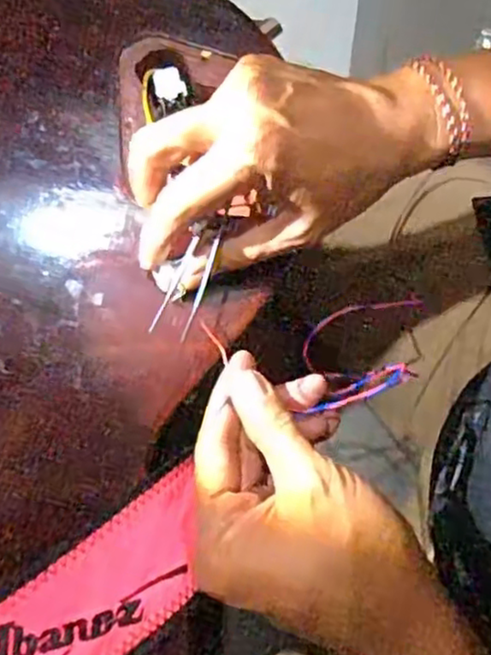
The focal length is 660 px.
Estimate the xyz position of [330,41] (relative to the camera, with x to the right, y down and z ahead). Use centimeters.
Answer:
(15.8, -52.7, 115.6)

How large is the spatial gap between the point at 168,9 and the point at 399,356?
29.6cm

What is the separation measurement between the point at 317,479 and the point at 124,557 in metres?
0.097

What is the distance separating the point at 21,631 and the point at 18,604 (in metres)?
0.011

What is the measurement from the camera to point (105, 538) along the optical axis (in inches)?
12.41

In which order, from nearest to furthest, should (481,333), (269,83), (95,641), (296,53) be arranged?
(269,83) < (95,641) < (481,333) < (296,53)

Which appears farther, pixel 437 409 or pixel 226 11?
pixel 437 409

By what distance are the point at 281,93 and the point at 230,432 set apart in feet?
0.504

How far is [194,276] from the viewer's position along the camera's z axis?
322 millimetres

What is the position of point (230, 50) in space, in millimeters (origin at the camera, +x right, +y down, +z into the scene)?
(-8, -160, 363)

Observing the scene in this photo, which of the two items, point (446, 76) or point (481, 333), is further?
point (481, 333)

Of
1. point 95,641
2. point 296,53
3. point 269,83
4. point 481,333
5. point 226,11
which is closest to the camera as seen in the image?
point 269,83

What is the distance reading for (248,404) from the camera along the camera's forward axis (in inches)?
12.34

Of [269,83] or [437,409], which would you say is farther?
[437,409]

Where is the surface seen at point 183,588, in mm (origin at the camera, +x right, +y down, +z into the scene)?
(-28, 113, 320)

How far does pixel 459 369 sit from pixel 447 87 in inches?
9.61

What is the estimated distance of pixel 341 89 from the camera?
29.3 centimetres

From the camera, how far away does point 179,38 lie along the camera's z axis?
0.360m

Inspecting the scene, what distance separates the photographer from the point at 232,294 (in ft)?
1.123

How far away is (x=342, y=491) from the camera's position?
28.5 cm

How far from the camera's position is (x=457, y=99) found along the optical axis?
0.980 feet

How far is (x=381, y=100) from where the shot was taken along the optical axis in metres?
0.298

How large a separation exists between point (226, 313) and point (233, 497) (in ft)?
0.289
